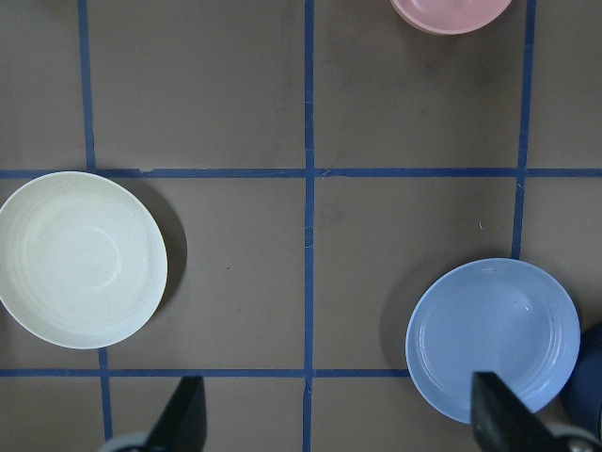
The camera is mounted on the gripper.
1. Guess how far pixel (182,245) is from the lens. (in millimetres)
The camera is 506 millimetres from pixel (182,245).
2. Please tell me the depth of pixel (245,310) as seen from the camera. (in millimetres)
It's about 518 millimetres away.
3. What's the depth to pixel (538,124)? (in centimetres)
The camera is 48.4 centimetres from pixel (538,124).
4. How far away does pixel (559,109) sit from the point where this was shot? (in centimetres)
I'd say 48.2 centimetres.
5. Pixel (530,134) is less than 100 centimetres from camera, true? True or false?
true
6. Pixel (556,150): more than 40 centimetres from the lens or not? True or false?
true
